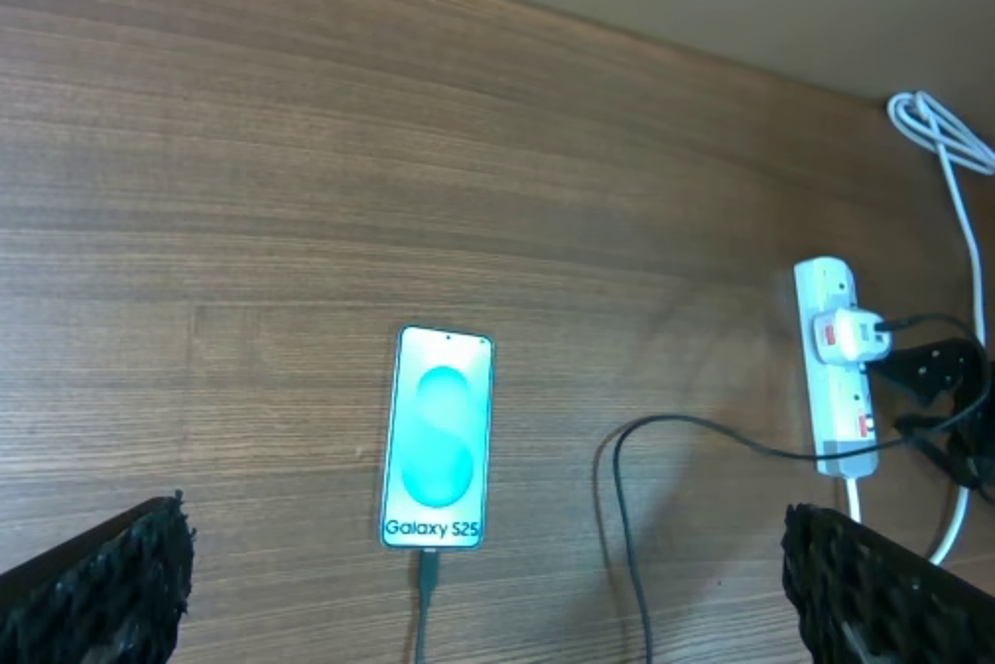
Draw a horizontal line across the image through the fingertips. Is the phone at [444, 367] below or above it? above
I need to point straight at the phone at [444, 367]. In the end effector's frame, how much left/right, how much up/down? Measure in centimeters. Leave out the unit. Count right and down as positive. [-3.9, 16.1]
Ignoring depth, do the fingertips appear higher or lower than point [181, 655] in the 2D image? higher
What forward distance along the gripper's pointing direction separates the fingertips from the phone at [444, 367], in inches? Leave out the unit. 12.4
